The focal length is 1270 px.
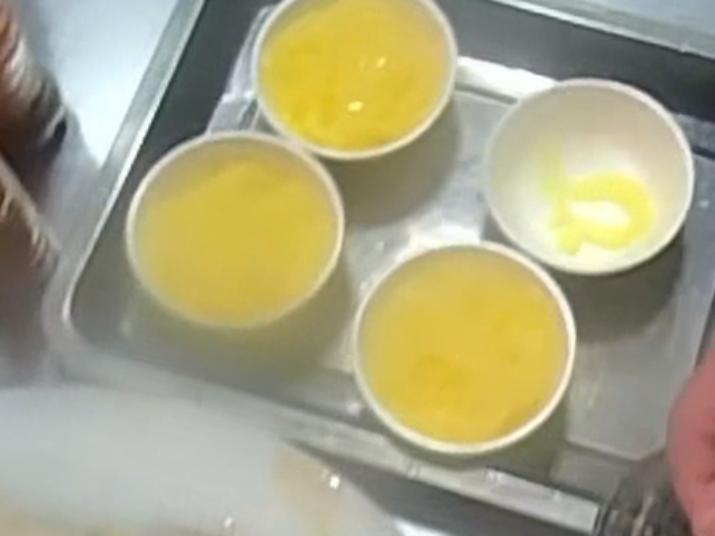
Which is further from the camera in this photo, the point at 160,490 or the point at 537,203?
the point at 537,203

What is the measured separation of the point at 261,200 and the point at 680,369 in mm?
251

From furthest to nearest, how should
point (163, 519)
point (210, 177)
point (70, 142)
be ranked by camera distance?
point (70, 142) → point (210, 177) → point (163, 519)

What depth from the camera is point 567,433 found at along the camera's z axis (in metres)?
0.699

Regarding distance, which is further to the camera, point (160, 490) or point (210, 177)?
point (210, 177)

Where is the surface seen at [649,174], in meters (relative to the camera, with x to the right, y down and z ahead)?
(0.165, -0.053, 0.712)

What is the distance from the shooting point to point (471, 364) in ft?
2.124

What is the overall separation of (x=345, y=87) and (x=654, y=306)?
0.701ft

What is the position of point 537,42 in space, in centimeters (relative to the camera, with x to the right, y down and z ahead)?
(10.7, -13.4, 75.5)

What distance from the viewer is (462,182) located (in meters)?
0.741

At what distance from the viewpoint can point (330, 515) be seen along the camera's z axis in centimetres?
62.0

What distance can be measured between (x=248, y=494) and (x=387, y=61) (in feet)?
0.850

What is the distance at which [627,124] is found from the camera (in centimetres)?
70.5

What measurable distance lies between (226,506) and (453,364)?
133mm

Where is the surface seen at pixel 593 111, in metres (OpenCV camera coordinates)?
(0.132, -0.087, 0.707)

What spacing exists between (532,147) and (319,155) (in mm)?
122

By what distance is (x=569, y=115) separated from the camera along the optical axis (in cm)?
71.1

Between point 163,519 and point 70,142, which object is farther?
point 70,142

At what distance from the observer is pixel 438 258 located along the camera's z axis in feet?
2.174

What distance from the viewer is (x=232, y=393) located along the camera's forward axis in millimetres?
668

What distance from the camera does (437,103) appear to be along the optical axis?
2.377ft

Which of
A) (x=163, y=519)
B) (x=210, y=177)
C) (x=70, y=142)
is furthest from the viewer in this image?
(x=70, y=142)

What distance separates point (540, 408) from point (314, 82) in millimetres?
228
